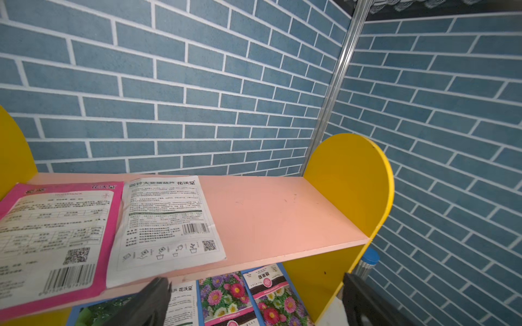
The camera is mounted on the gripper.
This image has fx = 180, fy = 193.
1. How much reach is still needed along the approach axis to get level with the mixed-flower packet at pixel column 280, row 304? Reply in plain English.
In the pointing direction, the distance still to close between the jaws and the mixed-flower packet at pixel column 280, row 304 is 207 mm.
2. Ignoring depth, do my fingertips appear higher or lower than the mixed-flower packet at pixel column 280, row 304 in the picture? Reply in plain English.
The fingertips are higher in the picture.
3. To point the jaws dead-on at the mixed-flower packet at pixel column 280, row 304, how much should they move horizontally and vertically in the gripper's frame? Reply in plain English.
The alignment correction needed for the mixed-flower packet at pixel column 280, row 304 in gripper coordinates is 63 mm right and 388 mm down.
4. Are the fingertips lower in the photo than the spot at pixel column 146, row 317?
No.
